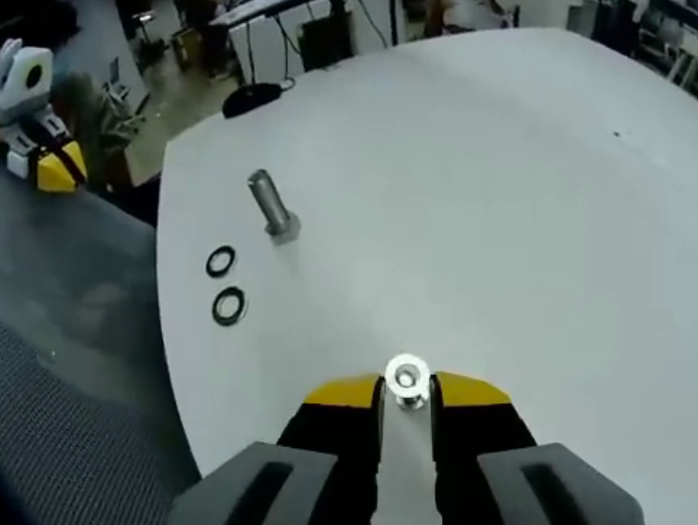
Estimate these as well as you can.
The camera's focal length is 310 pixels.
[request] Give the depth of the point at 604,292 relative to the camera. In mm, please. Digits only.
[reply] 180
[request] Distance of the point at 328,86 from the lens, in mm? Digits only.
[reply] 465
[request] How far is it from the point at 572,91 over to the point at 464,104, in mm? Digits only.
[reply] 227
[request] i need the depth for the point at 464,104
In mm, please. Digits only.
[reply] 358
